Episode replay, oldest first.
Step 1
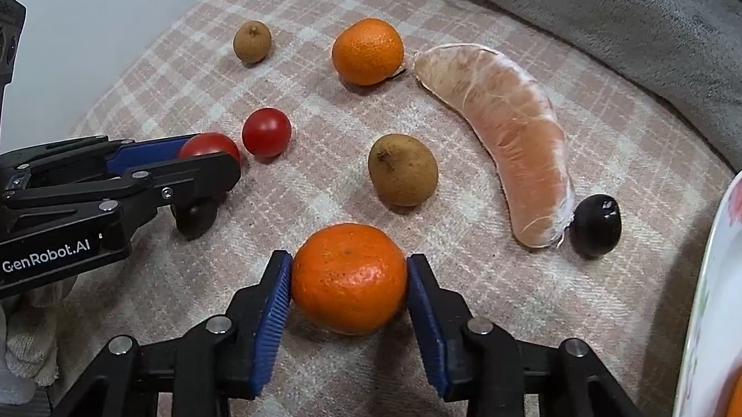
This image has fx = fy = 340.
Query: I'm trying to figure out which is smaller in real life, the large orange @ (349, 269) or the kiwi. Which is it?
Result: the kiwi
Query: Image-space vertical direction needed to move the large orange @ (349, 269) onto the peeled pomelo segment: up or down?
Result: up
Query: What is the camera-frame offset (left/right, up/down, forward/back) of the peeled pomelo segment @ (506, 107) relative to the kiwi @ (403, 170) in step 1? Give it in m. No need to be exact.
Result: 0.05m to the right / 0.03m up / 0.01m forward
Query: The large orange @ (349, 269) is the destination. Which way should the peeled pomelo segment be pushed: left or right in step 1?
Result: left
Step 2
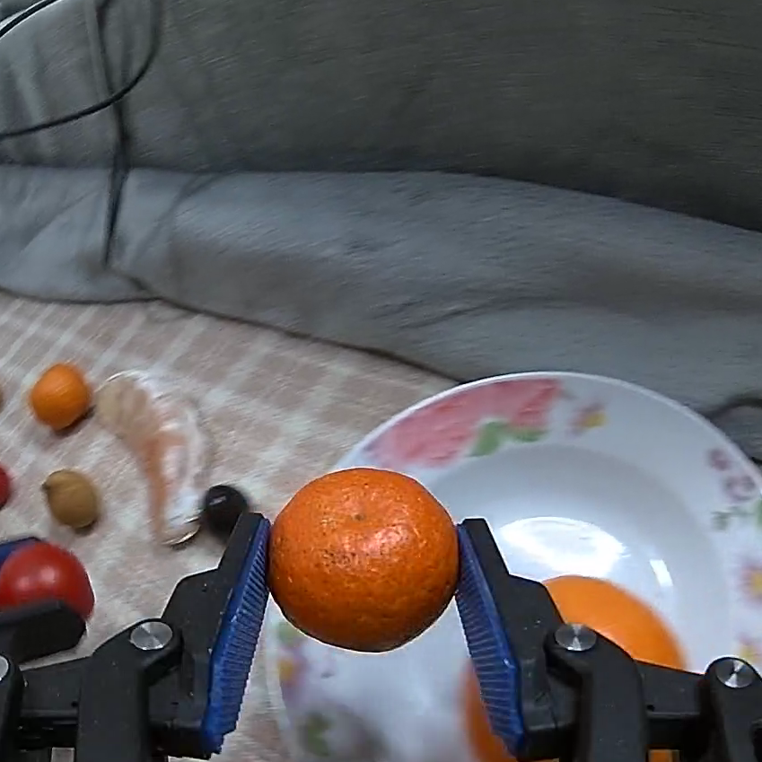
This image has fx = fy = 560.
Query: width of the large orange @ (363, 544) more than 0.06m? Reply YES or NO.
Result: NO
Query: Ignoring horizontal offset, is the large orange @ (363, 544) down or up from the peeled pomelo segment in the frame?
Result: down
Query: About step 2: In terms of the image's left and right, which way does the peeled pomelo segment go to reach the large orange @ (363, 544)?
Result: right
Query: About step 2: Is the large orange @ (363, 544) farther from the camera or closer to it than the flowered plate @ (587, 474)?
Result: closer
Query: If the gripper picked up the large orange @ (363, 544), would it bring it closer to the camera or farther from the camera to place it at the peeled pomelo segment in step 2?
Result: farther
